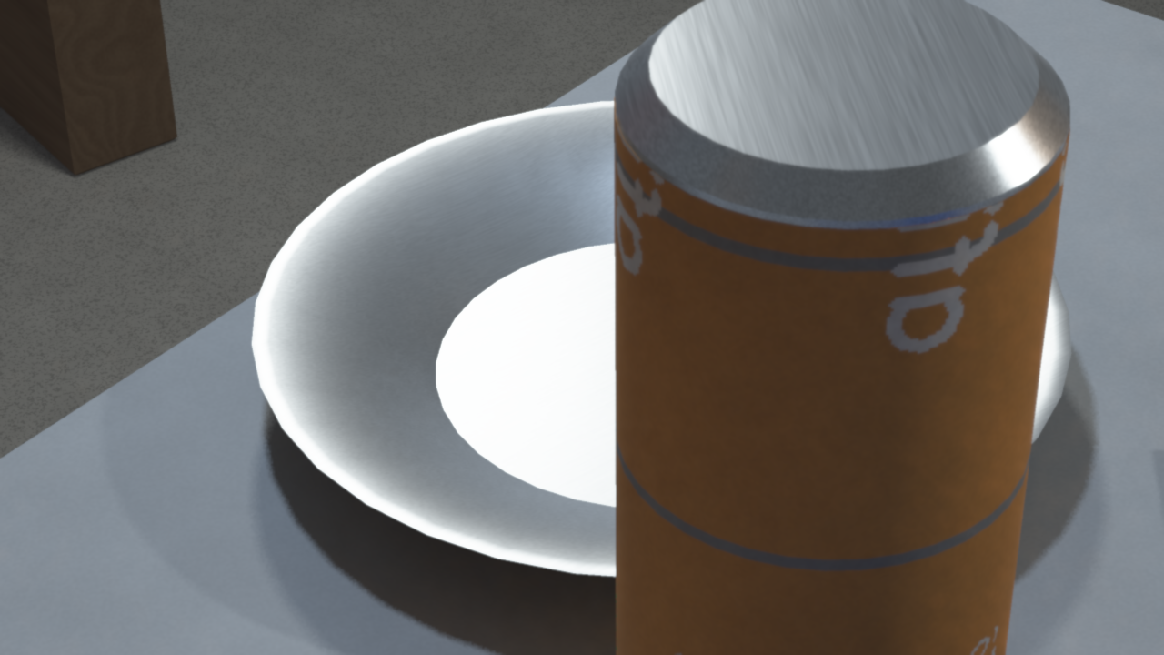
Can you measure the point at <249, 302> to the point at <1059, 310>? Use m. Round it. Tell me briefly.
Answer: Best guess: 0.16 meters.
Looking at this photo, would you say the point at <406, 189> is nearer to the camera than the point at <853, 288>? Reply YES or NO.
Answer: NO
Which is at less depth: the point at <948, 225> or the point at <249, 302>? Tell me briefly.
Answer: Looks like the point at <948, 225>.
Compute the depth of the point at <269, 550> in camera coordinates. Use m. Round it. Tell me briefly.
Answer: 0.42 meters.
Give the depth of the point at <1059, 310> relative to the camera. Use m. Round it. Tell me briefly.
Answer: 0.44 meters.
